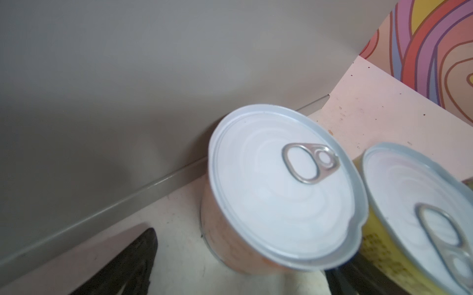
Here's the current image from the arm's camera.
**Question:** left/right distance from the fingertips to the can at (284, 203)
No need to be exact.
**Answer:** Right: 2 cm.

